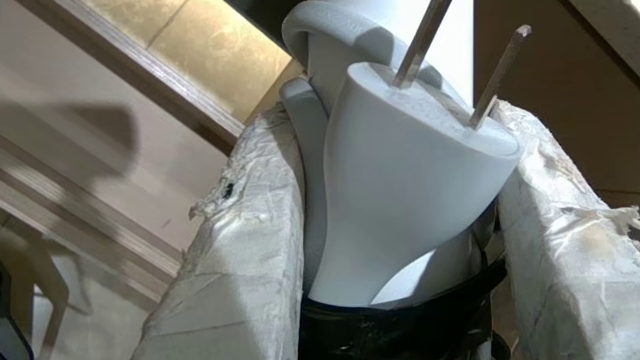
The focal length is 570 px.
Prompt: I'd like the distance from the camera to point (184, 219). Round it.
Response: I'd estimate 0.78m.

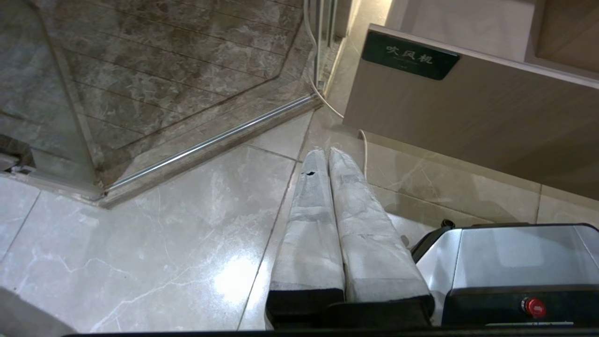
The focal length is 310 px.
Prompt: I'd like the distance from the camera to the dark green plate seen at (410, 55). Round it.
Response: I'd estimate 0.32m.

